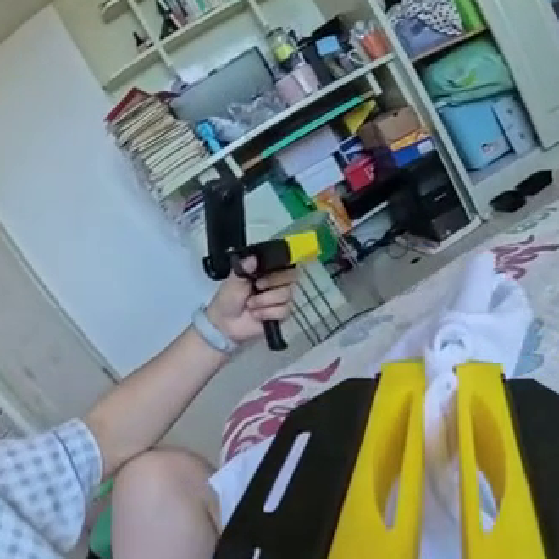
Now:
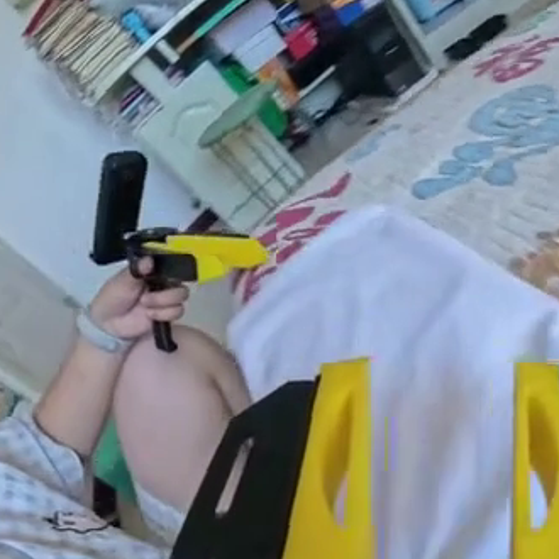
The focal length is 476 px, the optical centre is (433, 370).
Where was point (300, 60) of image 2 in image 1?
[356, 191]
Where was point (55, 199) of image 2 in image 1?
[111, 276]
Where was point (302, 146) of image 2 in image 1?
[347, 272]
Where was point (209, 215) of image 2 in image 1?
hidden
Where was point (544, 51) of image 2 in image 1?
[531, 262]
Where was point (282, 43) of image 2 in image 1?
[341, 173]
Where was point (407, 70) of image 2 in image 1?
[452, 216]
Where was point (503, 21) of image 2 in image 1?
[549, 177]
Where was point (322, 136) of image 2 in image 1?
[368, 265]
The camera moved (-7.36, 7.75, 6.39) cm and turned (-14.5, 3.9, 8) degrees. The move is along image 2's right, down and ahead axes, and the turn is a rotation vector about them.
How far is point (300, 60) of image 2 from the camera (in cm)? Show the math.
Same point in image 1: (356, 191)
Lens distortion: too large to triangulate
Depth ≈ 189.3 cm
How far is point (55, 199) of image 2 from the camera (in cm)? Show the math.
Same point in image 1: (111, 276)
Lens distortion: too large to triangulate
Depth ≈ 174.8 cm
